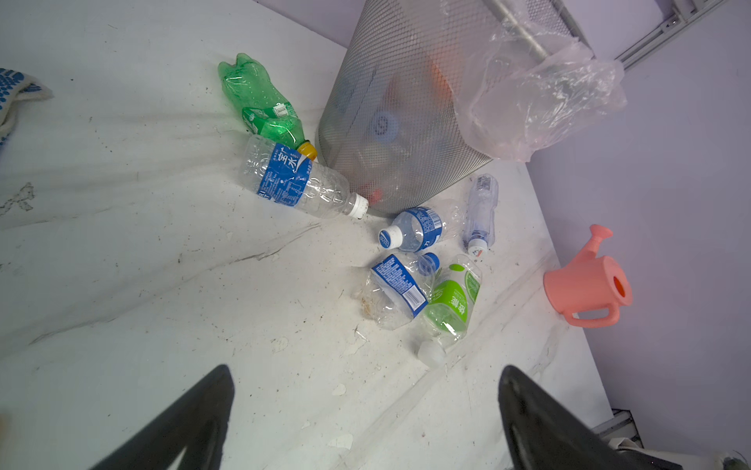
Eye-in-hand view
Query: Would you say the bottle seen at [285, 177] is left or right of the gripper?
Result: left
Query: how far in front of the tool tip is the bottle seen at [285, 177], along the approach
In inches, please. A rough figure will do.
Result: 9in
